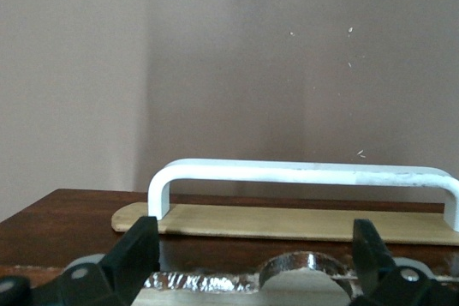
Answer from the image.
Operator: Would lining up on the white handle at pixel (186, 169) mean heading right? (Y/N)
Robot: N
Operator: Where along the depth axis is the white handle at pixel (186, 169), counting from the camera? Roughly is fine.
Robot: 19cm
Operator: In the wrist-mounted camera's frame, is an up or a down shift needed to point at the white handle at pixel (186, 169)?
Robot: up
